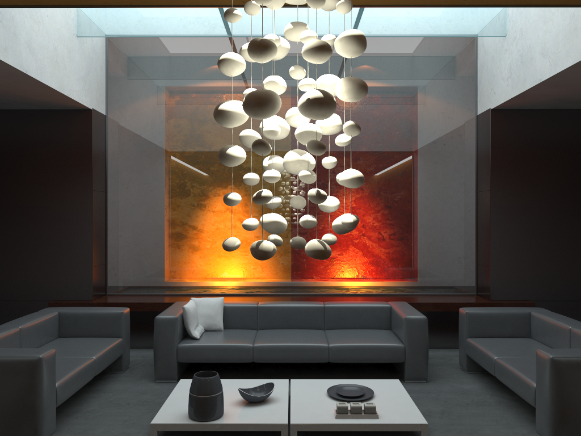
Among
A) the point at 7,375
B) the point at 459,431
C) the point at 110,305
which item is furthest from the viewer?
the point at 110,305

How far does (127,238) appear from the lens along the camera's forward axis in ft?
22.2

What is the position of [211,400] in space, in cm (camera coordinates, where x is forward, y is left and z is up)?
(369, 58, -134)

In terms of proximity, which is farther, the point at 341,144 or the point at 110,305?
the point at 110,305

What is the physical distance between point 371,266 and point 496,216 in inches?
66.8

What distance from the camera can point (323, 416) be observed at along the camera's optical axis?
12.4 feet

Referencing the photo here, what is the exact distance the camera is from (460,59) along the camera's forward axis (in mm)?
6766

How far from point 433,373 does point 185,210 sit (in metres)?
3.70

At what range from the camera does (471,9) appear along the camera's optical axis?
5.84 meters

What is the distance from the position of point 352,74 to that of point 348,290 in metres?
2.91

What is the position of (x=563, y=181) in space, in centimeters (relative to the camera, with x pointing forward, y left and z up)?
(628, -341, 45)

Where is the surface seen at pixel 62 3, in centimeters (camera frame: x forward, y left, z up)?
(319, 145, 136)

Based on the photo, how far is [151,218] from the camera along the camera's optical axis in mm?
6772

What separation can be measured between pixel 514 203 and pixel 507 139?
0.81 metres

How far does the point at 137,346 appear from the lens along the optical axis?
6.30 meters

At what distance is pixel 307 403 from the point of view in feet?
13.2

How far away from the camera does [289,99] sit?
6.77 m

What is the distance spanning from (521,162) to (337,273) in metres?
2.71

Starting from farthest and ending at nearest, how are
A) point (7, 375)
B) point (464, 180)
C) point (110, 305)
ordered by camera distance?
1. point (464, 180)
2. point (110, 305)
3. point (7, 375)

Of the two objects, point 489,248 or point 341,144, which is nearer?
point 341,144

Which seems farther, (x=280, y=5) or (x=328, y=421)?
(x=328, y=421)

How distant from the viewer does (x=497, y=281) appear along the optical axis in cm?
628

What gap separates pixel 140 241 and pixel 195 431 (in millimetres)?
3437
